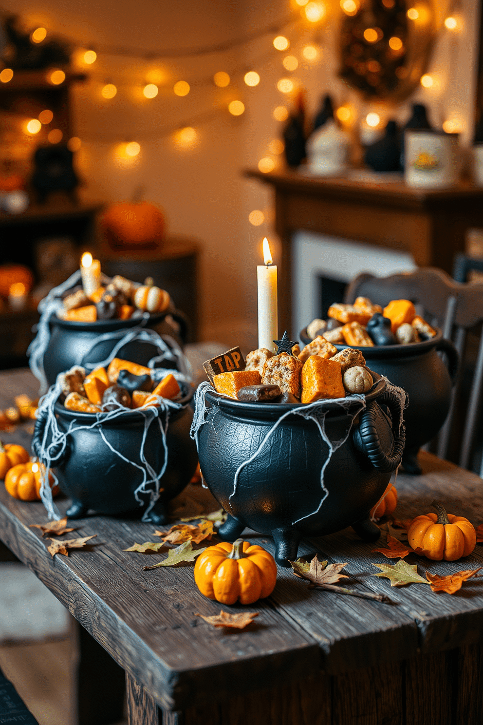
The distance from the camera to the large orange pumpkin near (134,225) is 4.3 m.
From the lens, the black cauldron near (300,467) is about 1.3 m away.
The orange mini pumpkin near (235,573) is at a depth of 1.3 m.
Relative to the camera, the orange cheese cube near (322,379) sits at a depth of 1.3 m.
The estimated distance from the chocolate covered candy near (259,393) to the large orange pumpkin near (134,225) is 3.1 m.
